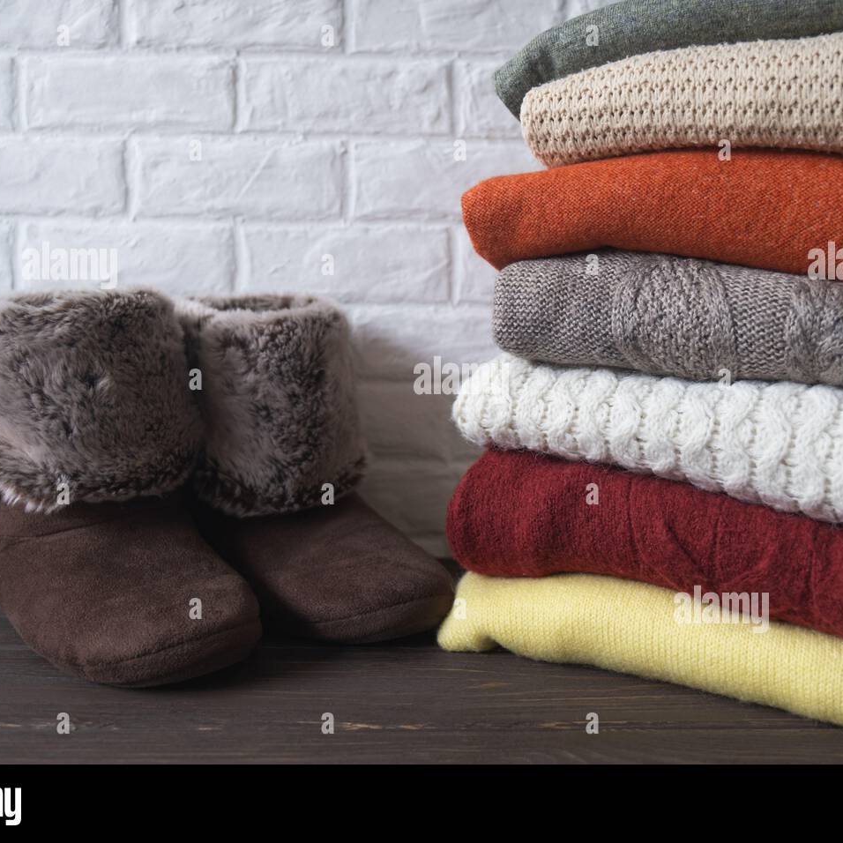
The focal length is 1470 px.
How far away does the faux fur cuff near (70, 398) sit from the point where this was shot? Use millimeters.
767 mm
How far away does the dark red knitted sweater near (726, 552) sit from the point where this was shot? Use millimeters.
720 mm
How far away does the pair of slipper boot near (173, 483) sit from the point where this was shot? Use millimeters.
808 mm
